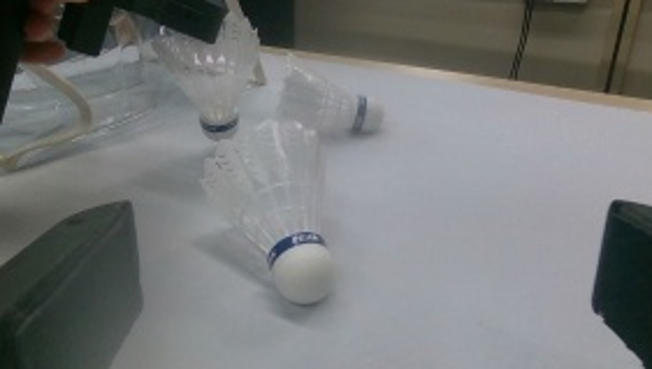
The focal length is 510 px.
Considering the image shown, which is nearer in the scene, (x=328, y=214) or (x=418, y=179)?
(x=328, y=214)

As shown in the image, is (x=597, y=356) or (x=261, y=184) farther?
(x=261, y=184)

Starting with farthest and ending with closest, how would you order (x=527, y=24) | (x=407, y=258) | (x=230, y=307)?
1. (x=527, y=24)
2. (x=407, y=258)
3. (x=230, y=307)

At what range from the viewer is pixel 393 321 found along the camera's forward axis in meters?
0.20

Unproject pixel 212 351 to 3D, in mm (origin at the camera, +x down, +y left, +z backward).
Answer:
(63, 42, -188)

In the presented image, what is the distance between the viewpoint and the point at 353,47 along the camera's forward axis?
181.9 centimetres

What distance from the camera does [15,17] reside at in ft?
0.80

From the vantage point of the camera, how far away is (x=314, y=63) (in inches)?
21.65

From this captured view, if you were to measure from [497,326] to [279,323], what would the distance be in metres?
0.09

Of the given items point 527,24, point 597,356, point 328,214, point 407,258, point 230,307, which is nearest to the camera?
point 597,356

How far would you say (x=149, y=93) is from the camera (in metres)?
0.46

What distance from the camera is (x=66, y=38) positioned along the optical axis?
0.829ft

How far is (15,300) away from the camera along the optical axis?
0.06m

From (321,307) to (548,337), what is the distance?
0.288 feet

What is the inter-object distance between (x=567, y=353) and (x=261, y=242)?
0.12 meters

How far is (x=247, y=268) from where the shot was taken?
0.765 ft

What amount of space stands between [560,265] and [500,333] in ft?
0.19

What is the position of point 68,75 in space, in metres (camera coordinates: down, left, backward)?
(-0.118, 0.277, -0.539)

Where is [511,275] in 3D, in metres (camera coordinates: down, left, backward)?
(0.040, -0.082, -0.222)

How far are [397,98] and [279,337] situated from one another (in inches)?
11.41

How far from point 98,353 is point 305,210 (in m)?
0.14

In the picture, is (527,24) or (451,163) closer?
(451,163)

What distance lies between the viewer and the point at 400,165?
1.056 ft
